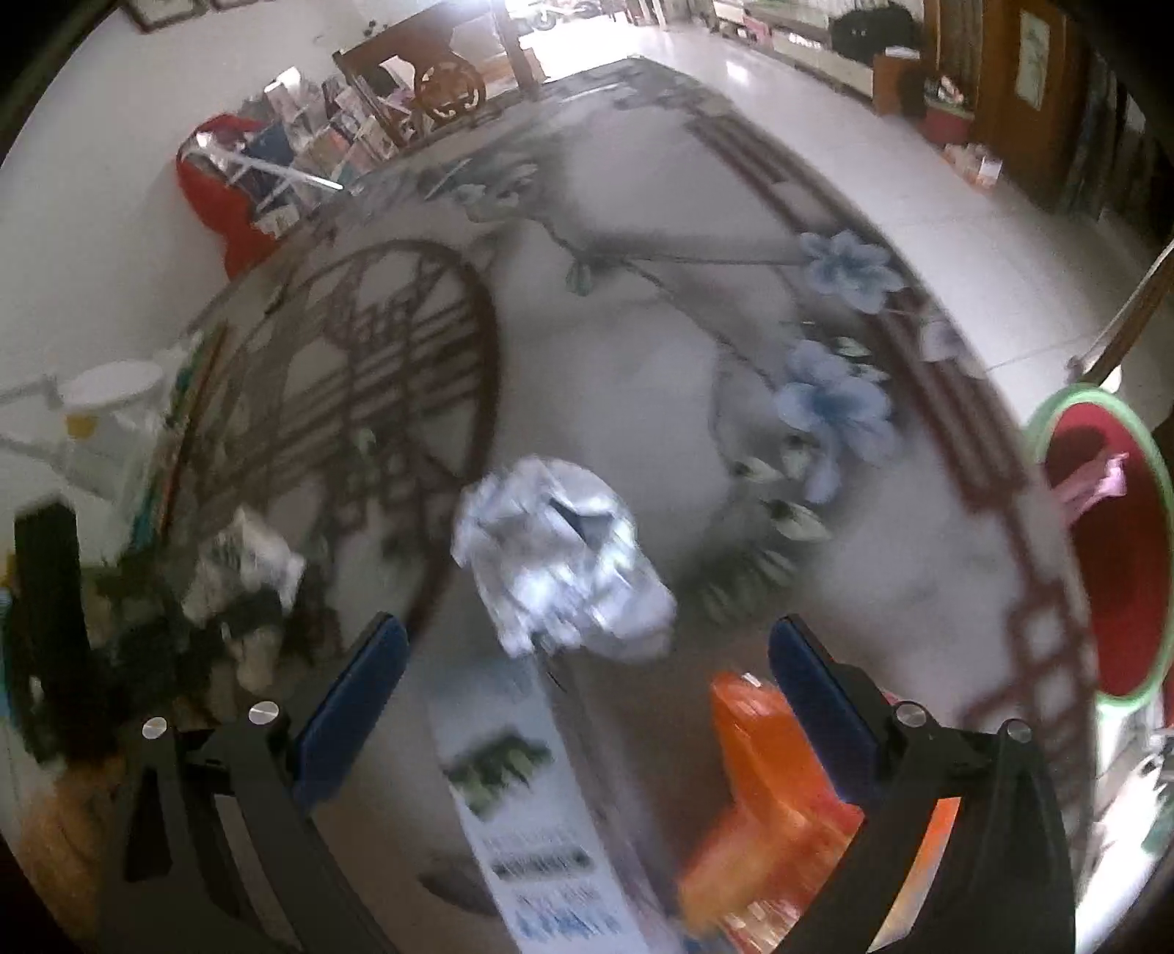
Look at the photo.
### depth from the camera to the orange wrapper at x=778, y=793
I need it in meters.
Approx. 0.10 m.

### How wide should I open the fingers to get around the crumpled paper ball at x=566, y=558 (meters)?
Approx. 0.05 m.

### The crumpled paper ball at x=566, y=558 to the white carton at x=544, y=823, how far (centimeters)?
Approx. 9 cm.

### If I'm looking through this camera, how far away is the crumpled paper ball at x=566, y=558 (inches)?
Approx. 5 in.

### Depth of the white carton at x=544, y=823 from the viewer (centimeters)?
Approx. 11 cm.

